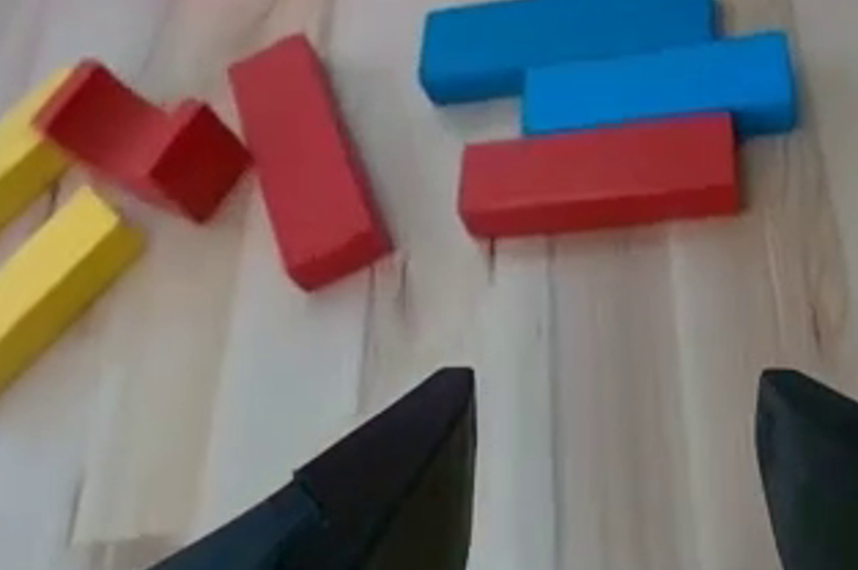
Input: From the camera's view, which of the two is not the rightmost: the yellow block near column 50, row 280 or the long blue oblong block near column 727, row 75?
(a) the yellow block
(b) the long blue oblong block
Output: a
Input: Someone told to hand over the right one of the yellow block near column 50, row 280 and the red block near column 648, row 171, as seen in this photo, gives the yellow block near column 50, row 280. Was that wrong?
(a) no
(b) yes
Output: b
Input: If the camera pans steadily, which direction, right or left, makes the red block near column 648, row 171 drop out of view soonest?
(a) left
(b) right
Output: a
